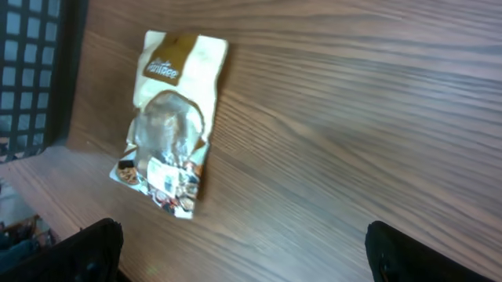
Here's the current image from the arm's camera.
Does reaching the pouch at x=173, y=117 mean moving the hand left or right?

left

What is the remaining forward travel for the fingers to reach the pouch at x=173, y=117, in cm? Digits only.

22.7

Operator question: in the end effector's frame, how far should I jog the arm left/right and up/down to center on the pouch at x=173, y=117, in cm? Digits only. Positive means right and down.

-9.5, 3.5

